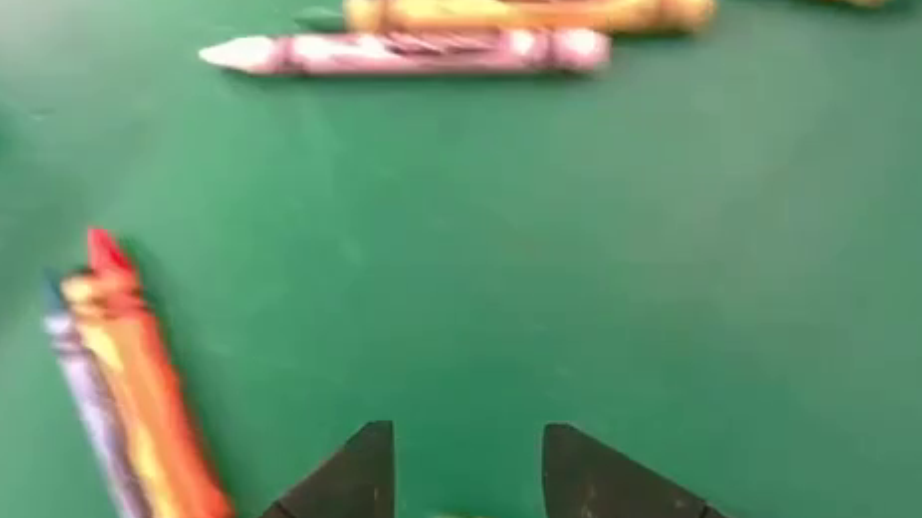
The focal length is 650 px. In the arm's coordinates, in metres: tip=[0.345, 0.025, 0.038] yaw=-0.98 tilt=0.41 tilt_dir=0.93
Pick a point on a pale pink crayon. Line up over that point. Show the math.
Pale pink crayon: at (496, 50)
Where the gripper would land: (481, 426)
Offset right in the image ~ 0.004 m
Offset up in the image ~ 0.085 m
Image right, in the arm's axes = (cos(yaw), sin(yaw)) = (cos(-0.98), sin(-0.98)) = (0.557, -0.830)
Image up, in the arm's axes = (-sin(yaw), cos(yaw)) = (0.830, 0.557)
Move = offset right * image right + offset up * image up = 0.004 * (0.557, -0.830) + 0.085 * (0.830, 0.557) = (0.073, 0.044) m
Goal = tip + move = (0.345, 0.025) + (0.073, 0.044) = (0.418, 0.069) m
Length of the move = sqrt(0.073**2 + 0.044**2) = 0.085 m
Lined up already (within 0.02 m)? 0.085 >= 0.02, so no
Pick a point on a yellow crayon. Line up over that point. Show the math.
Yellow crayon: at (630, 10)
Where the gripper would land: (481, 426)
Offset right in the image ~ 0.033 m
Offset up in the image ~ 0.092 m
Image right, in the arm's axes = (cos(yaw), sin(yaw)) = (cos(-0.98), sin(-0.98)) = (0.557, -0.830)
Image up, in the arm's axes = (-sin(yaw), cos(yaw)) = (0.830, 0.557)
Move = offset right * image right + offset up * image up = 0.033 * (0.557, -0.830) + 0.092 * (0.830, 0.557) = (0.095, 0.024) m
Goal = tip + move = (0.345, 0.025) + (0.095, 0.024) = (0.440, 0.049) m
Length of the move = sqrt(0.095**2 + 0.024**2) = 0.098 m
Lined up already (within 0.02 m)? 0.098 >= 0.02, so no
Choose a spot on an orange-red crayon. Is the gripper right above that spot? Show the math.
Orange-red crayon: at (116, 321)
Where the gripper would land: (481, 426)
Offset right in the image ~ -0.089 m
Offset up in the image ~ 0.026 m
Image right, in the arm's axes = (cos(yaw), sin(yaw)) = (cos(-0.98), sin(-0.98)) = (0.557, -0.830)
Image up, in the arm's axes = (-sin(yaw), cos(yaw)) = (0.830, 0.557)
Move = offset right * image right + offset up * image up = -0.089 * (0.557, -0.830) + 0.026 * (0.830, 0.557) = (-0.028, 0.088) m
Goal = tip + move = (0.345, 0.025) + (-0.028, 0.088) = (0.317, 0.113) m
Length of the move = sqrt((-0.028)**2 + 0.088**2) = 0.092 m
Lined up (within 0.02 m)? 0.092 >= 0.02, so no
